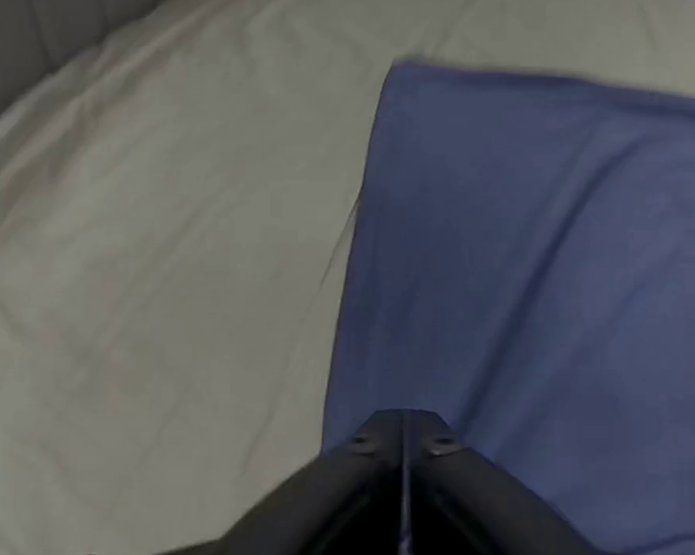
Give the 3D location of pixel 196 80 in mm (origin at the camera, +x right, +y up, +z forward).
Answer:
(-184, 224, 474)

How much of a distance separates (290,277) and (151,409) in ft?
0.395

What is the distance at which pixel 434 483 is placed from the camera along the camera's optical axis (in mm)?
80

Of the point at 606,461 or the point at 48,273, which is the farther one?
the point at 48,273

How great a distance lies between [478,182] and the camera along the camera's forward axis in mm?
333

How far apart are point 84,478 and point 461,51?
0.546 m

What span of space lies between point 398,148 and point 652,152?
246 millimetres

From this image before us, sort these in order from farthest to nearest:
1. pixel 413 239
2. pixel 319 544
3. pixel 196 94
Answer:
pixel 196 94 → pixel 413 239 → pixel 319 544

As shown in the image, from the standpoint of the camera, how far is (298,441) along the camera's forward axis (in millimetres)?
224

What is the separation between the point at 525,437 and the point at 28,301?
0.349 metres

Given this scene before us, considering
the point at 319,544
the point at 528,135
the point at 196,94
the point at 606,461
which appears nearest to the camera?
the point at 319,544

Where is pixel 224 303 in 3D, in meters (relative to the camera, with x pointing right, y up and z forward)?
(-0.079, -0.018, 0.282)

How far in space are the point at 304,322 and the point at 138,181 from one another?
0.217 metres

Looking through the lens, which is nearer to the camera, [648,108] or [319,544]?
[319,544]

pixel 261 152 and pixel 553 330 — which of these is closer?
pixel 553 330

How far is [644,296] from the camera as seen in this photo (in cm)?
25.6

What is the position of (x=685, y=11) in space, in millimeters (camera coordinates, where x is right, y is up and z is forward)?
(688, 537, 622)

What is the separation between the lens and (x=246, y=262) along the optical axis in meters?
0.303

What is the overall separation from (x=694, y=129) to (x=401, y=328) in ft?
1.296

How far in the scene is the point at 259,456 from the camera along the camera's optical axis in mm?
221

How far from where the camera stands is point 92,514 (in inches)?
7.88

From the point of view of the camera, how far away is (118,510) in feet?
0.664

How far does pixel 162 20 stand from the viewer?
0.639 meters
